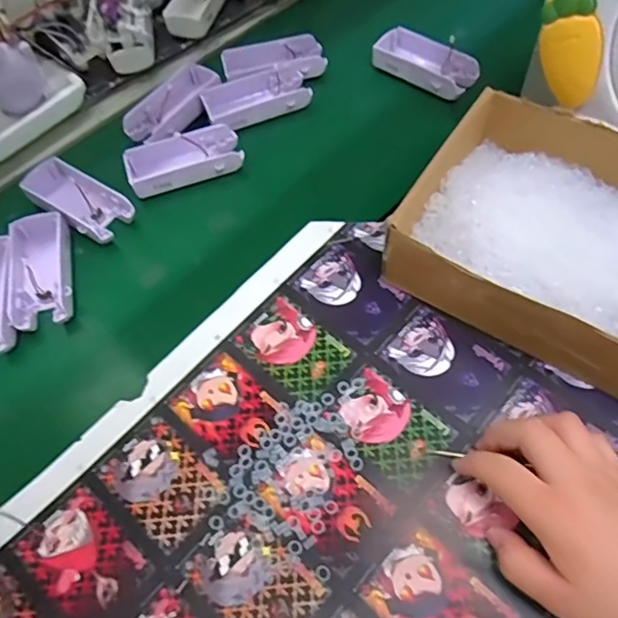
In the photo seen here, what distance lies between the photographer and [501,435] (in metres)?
0.347

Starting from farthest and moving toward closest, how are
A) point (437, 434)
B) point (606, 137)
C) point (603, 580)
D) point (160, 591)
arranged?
point (606, 137) → point (437, 434) → point (160, 591) → point (603, 580)

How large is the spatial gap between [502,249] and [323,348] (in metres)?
0.150

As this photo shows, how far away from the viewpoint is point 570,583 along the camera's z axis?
0.953ft

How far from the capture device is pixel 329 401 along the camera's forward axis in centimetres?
39.5

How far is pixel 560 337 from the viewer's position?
35.9 cm

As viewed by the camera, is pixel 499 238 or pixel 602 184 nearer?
pixel 499 238

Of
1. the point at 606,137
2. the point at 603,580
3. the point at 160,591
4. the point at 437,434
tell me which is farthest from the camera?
the point at 606,137

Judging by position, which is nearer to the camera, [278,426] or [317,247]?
[278,426]

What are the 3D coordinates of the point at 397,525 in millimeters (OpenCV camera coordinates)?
(58, 141, 352)

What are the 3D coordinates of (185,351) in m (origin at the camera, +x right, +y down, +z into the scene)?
(-0.096, 0.033, 0.422)

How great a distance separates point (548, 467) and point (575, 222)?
186mm

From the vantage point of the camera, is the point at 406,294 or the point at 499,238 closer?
the point at 499,238

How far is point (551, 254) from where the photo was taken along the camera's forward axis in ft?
1.248

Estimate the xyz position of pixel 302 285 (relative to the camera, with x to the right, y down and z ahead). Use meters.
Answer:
(-0.005, -0.019, 0.442)

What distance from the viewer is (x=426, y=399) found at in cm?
39.3

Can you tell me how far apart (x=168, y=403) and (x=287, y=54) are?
15.24 inches

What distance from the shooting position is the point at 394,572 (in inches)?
13.33

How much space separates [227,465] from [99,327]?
18.4 cm

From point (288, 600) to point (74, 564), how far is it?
14.1 cm

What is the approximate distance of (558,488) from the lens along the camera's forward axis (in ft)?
1.016

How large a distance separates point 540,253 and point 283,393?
20.9 centimetres

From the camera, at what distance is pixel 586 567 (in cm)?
28.8
